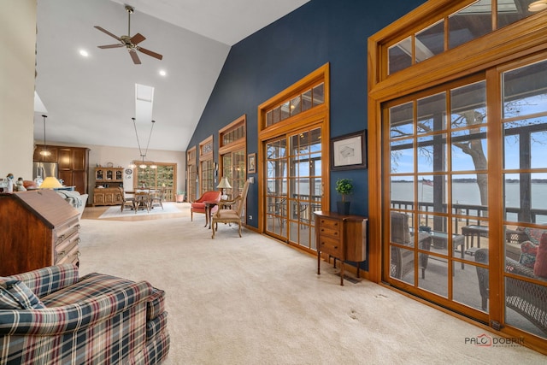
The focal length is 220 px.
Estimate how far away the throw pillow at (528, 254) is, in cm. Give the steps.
Endpoints: (530, 241), (525, 266)
True size ≈ 18.1 cm
Size in the image = sqrt((530 - 525)^2 + (266 - 241)^2) = 25 px
Distance = focal length * true size / size in the image = 220 * 18.1 / 25 = 159.3 cm
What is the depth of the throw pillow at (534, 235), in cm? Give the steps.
Endpoints: (524, 232), (546, 232)
True size ≈ 15.8 cm
Size in the image = 546 - 524 = 22 px
Distance = focal length * true size / size in the image = 220 * 15.8 / 22 = 158.0 cm
